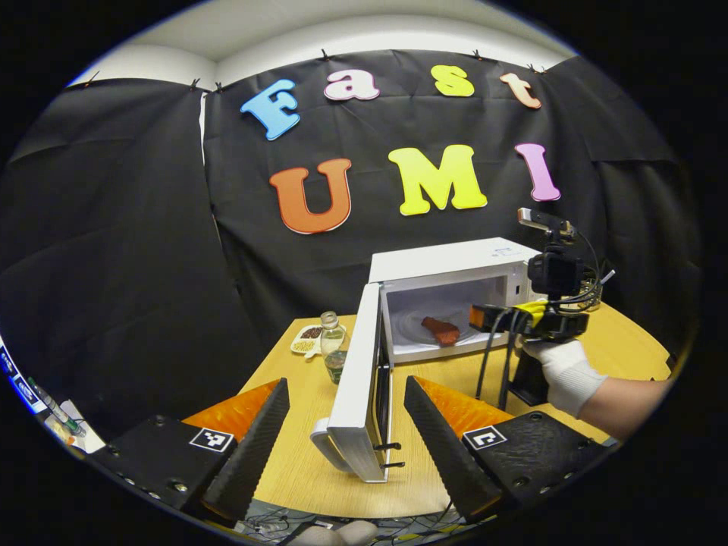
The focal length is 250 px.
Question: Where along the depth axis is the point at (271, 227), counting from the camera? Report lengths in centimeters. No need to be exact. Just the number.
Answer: 81

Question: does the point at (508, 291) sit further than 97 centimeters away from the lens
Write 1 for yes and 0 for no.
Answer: 0

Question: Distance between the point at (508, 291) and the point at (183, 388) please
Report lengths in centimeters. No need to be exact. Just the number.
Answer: 101

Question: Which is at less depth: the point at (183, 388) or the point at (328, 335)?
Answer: point at (328, 335)

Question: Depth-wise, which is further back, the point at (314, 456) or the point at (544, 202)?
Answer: point at (544, 202)

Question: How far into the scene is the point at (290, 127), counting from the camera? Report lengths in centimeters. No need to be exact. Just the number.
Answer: 73

